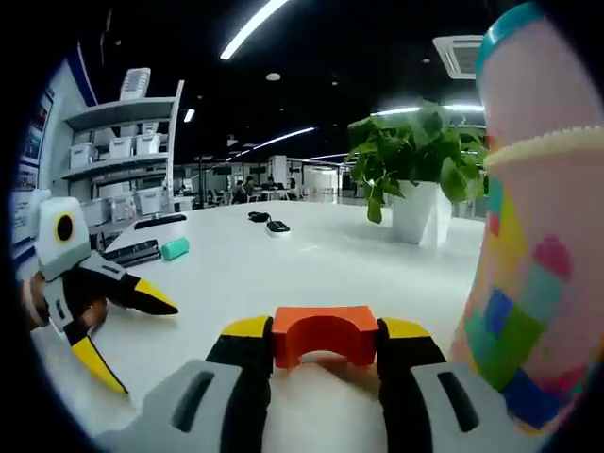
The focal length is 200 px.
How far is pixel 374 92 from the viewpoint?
2.80 metres

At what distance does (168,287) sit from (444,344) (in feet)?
0.99

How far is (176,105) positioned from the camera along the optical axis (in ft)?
3.92

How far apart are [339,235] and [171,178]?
1.74 meters

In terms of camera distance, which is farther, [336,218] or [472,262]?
[336,218]

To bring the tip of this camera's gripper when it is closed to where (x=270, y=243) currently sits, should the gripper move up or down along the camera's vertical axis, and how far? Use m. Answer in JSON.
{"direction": "up", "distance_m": 0.029}

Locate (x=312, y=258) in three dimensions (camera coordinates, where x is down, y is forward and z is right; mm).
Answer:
(44, 315, -8)

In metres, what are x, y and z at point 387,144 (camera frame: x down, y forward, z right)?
(-0.157, 0.325, 0.127)

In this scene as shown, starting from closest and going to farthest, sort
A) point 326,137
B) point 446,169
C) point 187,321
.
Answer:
point 187,321 → point 446,169 → point 326,137

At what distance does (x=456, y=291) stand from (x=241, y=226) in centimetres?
54.6

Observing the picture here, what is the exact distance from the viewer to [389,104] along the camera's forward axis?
3190 millimetres

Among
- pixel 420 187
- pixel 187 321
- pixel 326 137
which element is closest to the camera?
pixel 187 321

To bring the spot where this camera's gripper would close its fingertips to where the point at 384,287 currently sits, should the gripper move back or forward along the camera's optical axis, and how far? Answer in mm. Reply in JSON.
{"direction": "forward", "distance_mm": 89}

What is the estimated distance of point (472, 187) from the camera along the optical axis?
0.27 meters

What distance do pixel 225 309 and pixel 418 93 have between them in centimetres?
393.6

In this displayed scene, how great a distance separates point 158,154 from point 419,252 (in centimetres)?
194.3

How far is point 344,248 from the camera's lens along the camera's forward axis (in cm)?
35.9

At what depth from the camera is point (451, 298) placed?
6.87 inches

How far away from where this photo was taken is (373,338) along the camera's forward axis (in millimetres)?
92

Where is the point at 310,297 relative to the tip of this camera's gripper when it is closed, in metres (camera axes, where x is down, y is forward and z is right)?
(0.015, 0.073, -0.020)

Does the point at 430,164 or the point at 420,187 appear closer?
the point at 430,164

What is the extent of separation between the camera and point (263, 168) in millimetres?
5599

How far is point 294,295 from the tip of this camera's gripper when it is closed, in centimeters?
8.5

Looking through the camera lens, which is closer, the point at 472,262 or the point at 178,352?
the point at 178,352

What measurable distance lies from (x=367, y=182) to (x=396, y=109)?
4.11m

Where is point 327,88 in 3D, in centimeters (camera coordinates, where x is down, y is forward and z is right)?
(-248.5, 281.2, 17.2)

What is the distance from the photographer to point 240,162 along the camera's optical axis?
5438mm
